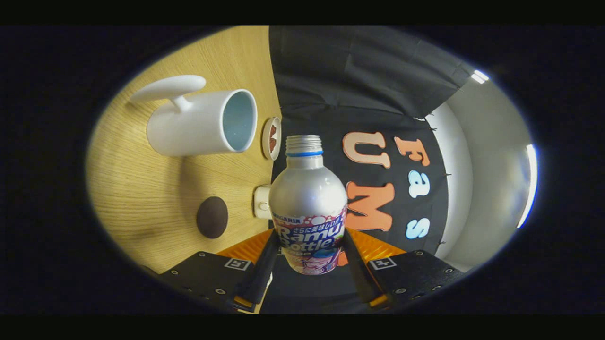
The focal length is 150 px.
Guess how far the point at (219, 123) is from the lens. (in m) 0.095 metres
From the camera, how far is the point at (327, 233)? (in m) 0.112 metres
For the point at (394, 174) and the point at (328, 264), which is farther from the camera? the point at (394, 174)
Report the depth value at the point at (399, 212). (in m) 0.733 metres
Could you check which is nearer to the camera, the point at (379, 173) or the point at (191, 169)? the point at (191, 169)
Give me the direct distance from the point at (328, 264) to the point at (379, 173). (in m) 0.756 metres
Can you measure the point at (399, 212) to the point at (191, 169)? (in m) 0.915 metres
